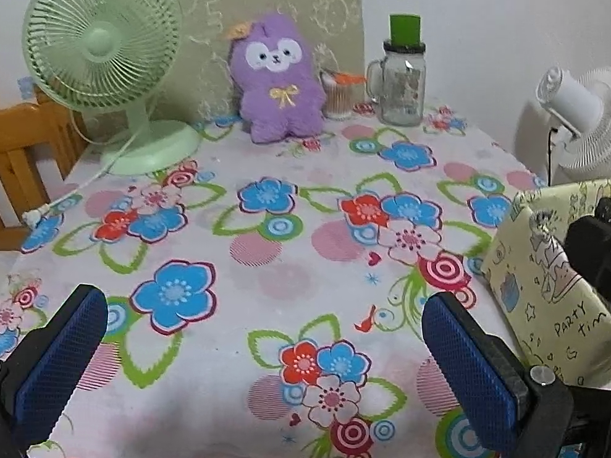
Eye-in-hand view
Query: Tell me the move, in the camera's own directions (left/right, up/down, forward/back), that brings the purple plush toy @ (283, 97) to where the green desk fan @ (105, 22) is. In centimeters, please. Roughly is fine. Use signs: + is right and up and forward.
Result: (-22, +6, -17)
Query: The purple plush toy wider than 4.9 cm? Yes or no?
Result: Yes
